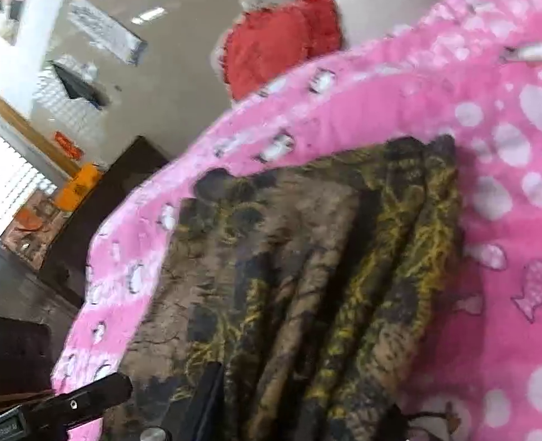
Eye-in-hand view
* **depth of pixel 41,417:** 5 inches
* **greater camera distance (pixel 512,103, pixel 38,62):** pixel 38,62
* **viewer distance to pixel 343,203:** 5 inches
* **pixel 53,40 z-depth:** 55 inches
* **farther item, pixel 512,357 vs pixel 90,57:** pixel 90,57
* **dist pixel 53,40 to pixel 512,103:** 80 inches
